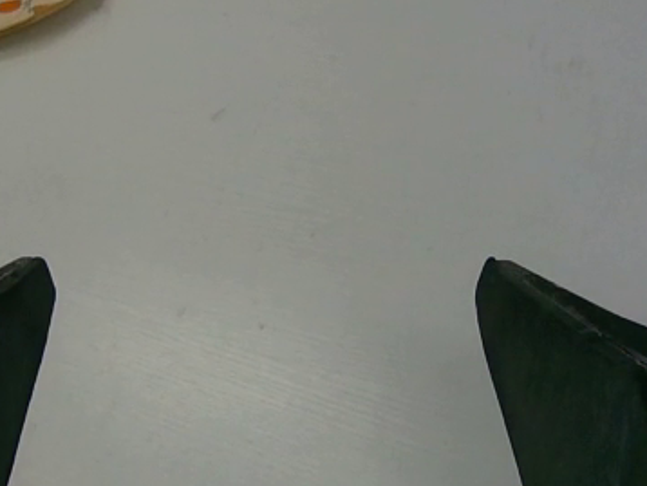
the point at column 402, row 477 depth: 41.1 centimeters
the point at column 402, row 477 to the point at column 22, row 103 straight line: 37.9 centimeters
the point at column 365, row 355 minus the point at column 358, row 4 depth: -9.9 centimeters
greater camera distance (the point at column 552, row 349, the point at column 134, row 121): The point at column 134, row 121
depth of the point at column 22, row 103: 52.5 centimeters
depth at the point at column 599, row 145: 47.8 centimeters
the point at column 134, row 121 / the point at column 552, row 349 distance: 44.7 centimeters
